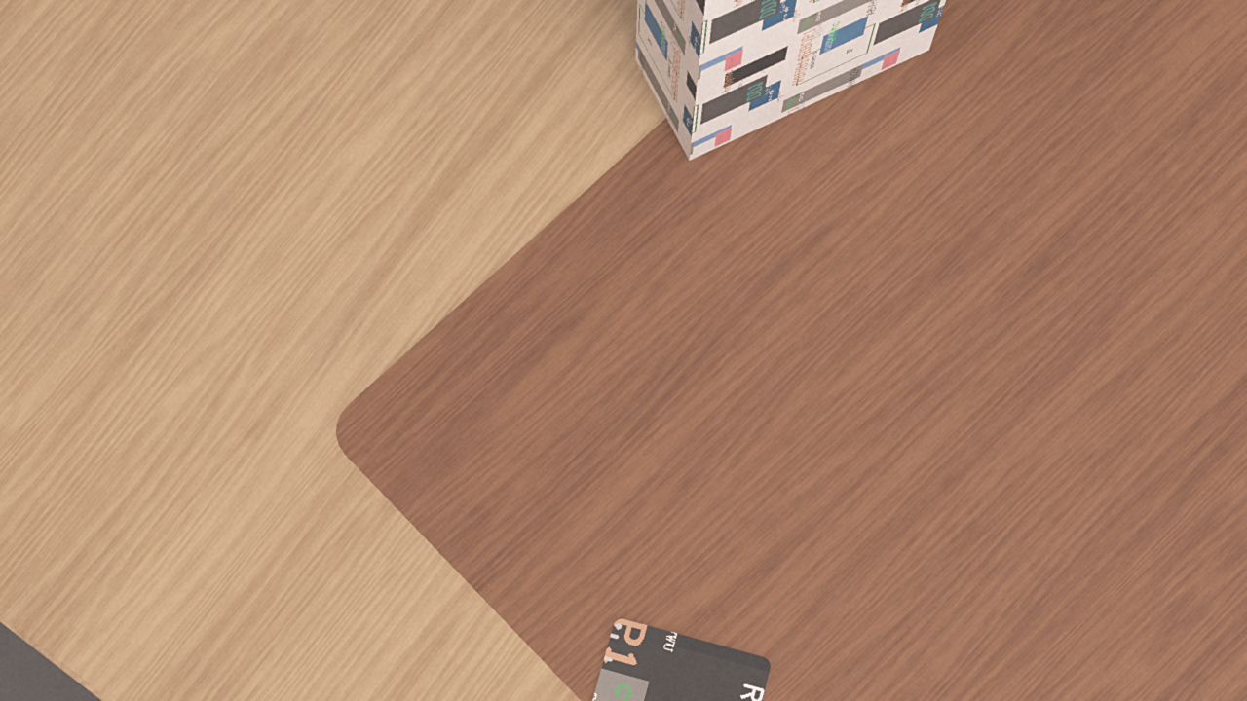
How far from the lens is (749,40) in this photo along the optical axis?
72.1cm

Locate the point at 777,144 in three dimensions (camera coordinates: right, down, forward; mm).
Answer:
(55, -73, 803)

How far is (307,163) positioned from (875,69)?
204mm

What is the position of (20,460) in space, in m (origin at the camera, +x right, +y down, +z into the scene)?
(-0.205, 0.037, 0.769)

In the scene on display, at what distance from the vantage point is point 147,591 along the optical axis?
0.757 metres

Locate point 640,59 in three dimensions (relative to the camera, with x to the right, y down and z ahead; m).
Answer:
(0.006, -0.103, 0.803)

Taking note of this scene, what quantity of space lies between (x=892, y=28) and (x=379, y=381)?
0.213 meters

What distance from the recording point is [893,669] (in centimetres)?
75.1

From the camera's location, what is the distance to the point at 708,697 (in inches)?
29.42

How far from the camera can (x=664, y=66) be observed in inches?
30.28

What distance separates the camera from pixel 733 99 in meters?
0.764

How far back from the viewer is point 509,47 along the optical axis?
81.3 cm

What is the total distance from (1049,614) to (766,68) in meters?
0.206

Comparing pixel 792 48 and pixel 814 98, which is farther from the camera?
pixel 814 98

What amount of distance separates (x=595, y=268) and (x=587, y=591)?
114 millimetres

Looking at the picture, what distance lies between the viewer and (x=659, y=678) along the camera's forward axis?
74.9cm

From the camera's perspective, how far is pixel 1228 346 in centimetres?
78.4

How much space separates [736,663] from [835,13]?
8.51 inches

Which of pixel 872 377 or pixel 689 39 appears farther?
pixel 872 377

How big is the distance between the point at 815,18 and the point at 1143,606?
22.5 cm

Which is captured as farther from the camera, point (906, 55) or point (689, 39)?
point (906, 55)
